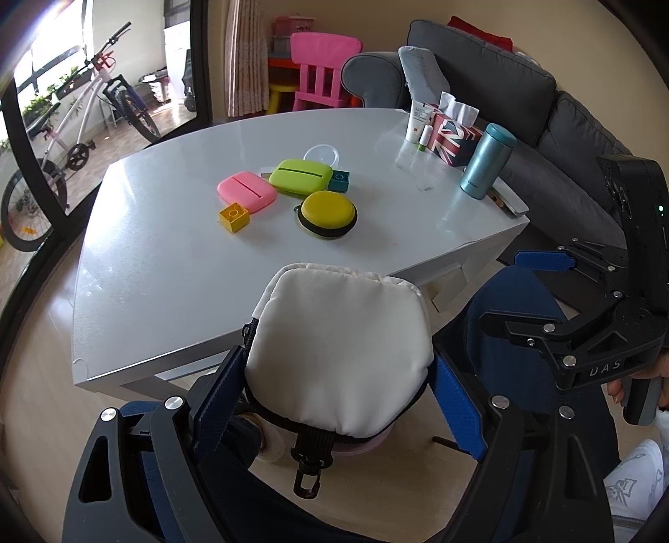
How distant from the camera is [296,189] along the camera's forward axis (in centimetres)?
36.4

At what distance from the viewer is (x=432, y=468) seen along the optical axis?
0.561 meters

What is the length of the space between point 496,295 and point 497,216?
243mm

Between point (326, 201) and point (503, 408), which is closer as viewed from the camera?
point (503, 408)

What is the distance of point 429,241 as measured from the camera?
0.370 meters

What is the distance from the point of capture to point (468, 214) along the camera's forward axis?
42.8 centimetres

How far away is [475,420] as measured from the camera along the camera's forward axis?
0.212 ft

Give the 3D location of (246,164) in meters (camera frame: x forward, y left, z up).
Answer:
(0.416, 0.169, 0.219)

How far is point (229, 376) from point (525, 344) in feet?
0.501

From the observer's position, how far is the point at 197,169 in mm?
400

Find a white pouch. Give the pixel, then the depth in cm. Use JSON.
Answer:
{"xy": [339, 351], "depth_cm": 10.5}

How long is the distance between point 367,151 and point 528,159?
808 mm

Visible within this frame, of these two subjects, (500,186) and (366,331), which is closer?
(366,331)

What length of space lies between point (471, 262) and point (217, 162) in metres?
0.658

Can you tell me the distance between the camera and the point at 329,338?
0.349 ft

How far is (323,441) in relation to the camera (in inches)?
3.70

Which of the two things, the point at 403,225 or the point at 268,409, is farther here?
the point at 403,225

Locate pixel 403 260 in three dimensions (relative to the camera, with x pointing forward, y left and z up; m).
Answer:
(0.343, -0.089, 0.032)
